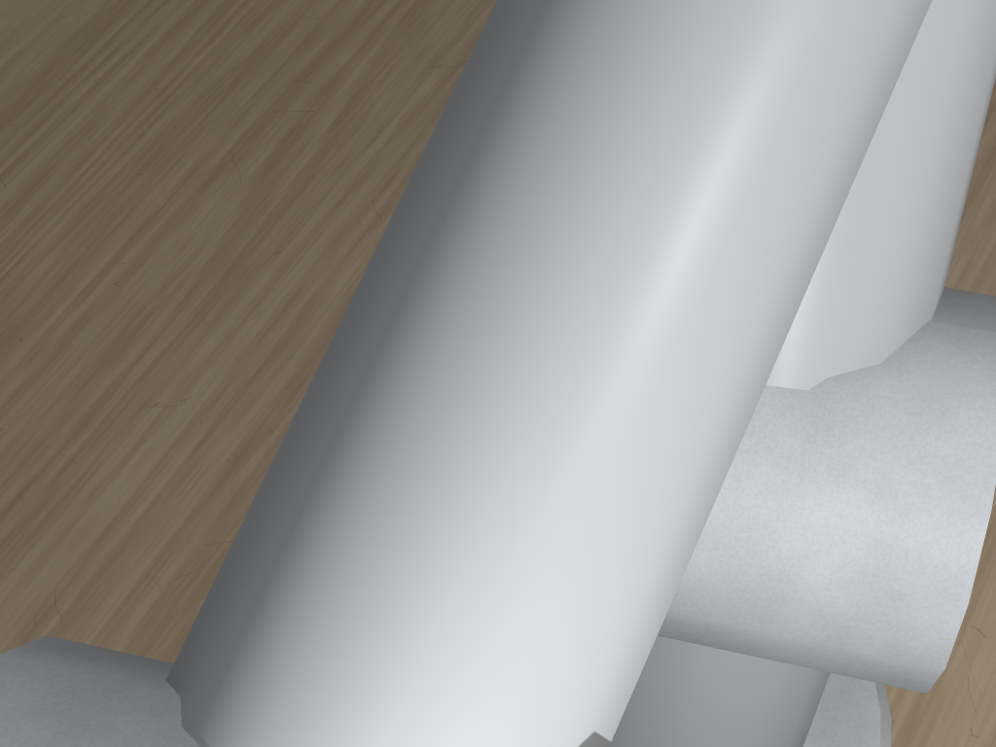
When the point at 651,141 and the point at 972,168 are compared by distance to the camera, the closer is the point at 651,141.
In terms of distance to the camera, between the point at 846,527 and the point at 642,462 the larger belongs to the point at 846,527.
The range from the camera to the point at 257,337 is 66.8 cm.
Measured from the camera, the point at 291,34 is 77.0 cm away.
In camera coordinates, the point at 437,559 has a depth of 27.4 cm.
